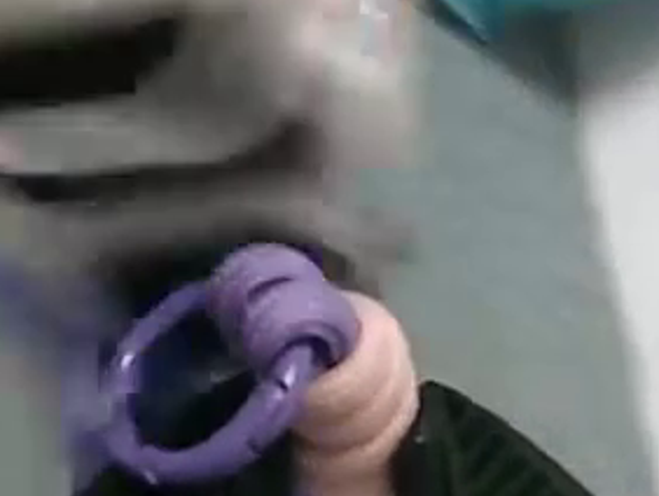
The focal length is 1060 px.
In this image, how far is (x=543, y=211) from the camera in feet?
1.824

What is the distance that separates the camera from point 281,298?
0.384 feet

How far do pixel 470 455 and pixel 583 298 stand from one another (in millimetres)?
449

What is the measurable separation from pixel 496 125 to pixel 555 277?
0.282 feet

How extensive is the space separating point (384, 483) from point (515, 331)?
39.2 cm

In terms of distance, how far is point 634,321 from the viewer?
21.69 inches

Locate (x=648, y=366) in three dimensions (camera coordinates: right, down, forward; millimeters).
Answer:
(164, 61, 542)

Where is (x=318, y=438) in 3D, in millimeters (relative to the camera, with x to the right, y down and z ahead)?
(-1, 21, 121)

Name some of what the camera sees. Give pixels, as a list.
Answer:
- ring (213,359)

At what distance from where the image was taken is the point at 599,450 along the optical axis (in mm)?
520

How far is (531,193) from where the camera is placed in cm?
55.5

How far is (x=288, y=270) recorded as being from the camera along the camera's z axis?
0.121m

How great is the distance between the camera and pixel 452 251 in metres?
0.501

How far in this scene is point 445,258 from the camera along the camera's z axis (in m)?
0.496
